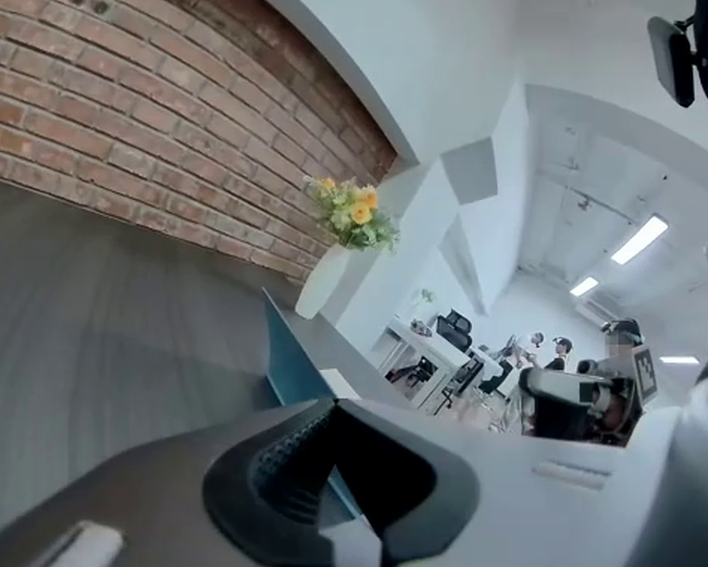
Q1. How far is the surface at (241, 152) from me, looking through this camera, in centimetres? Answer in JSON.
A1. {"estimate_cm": 51.1}

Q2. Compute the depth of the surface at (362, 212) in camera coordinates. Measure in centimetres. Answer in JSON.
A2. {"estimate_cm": 43.0}

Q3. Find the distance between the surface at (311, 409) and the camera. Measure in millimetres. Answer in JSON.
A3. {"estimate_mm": 89}

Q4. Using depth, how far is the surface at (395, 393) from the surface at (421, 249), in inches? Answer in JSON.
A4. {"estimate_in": 28.9}

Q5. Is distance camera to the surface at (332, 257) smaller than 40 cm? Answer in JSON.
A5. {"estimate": false}

